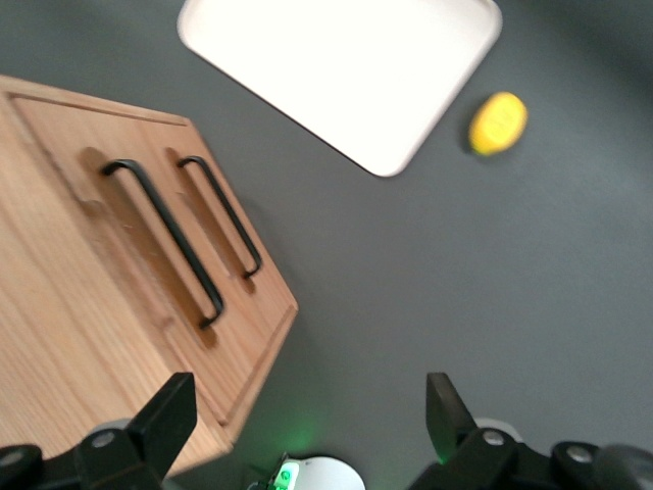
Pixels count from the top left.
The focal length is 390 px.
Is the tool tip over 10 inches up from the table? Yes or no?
yes
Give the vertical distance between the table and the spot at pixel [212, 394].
It's 12.1 inches up.
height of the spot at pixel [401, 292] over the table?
Its height is 0.0 inches.
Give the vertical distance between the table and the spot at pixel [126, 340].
It's 13.3 inches up.
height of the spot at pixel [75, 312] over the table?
It's 13.4 inches up.
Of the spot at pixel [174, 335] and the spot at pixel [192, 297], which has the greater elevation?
It's the spot at pixel [174, 335].
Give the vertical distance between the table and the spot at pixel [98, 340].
Its height is 13.4 inches.
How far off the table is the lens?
The camera is at 23.5 inches.
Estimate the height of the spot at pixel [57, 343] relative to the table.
Its height is 13.5 inches.
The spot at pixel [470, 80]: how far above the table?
It's 0.0 inches up.
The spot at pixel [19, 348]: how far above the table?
Its height is 13.5 inches.
